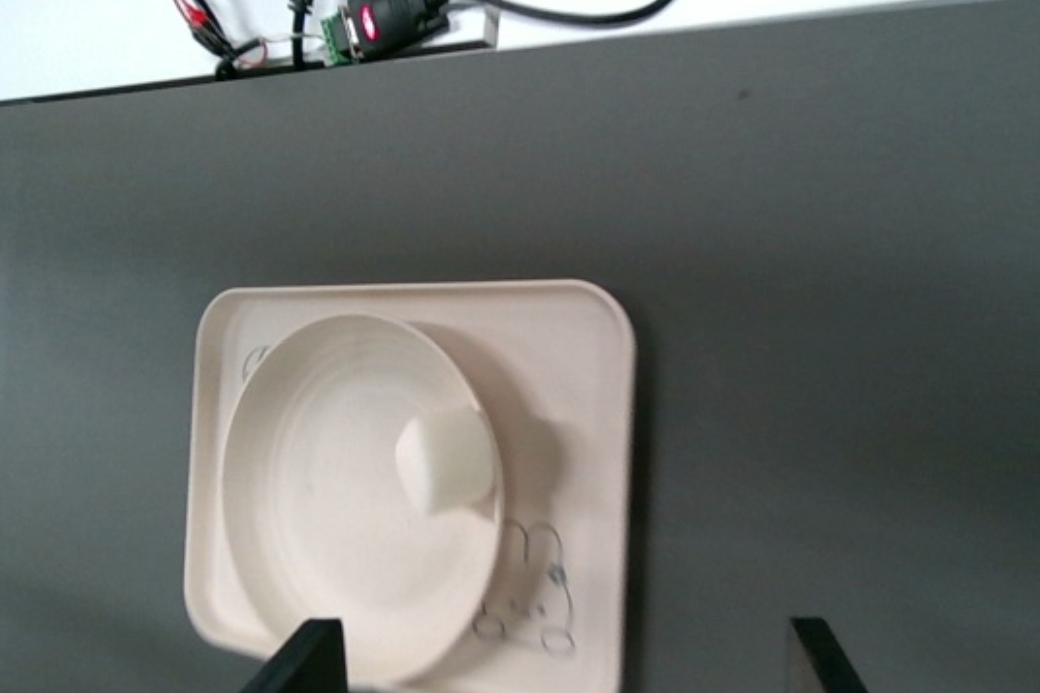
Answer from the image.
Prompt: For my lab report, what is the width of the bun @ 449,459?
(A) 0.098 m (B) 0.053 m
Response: (B)

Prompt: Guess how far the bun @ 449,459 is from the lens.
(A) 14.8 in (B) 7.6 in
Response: (A)

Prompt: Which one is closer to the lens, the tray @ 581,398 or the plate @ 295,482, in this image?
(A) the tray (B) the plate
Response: (A)

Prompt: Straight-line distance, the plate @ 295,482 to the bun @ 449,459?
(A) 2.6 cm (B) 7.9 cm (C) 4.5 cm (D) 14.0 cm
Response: (D)

